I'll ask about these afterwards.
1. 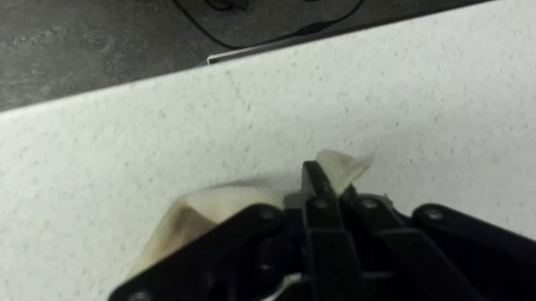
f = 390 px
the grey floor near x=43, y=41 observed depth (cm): 97.7
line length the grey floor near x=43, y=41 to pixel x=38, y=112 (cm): 92.6
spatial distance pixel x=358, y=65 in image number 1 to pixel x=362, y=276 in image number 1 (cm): 19.6
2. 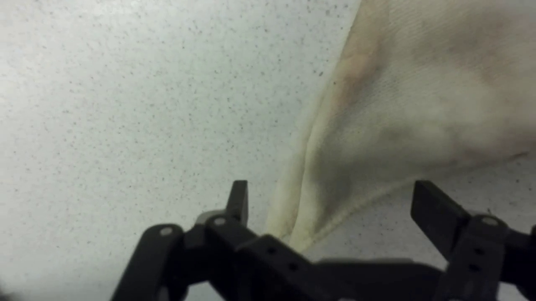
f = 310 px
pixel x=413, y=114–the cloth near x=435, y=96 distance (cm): 1.6
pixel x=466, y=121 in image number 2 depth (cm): 18.8
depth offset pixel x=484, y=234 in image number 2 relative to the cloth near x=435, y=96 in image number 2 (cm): -8.1
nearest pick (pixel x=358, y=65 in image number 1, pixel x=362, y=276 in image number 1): pixel x=362, y=276 in image number 1
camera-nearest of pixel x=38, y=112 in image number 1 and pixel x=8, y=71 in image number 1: pixel x=38, y=112 in image number 1
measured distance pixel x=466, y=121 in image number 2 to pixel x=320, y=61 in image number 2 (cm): 9.6
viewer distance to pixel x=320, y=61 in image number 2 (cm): 19.2
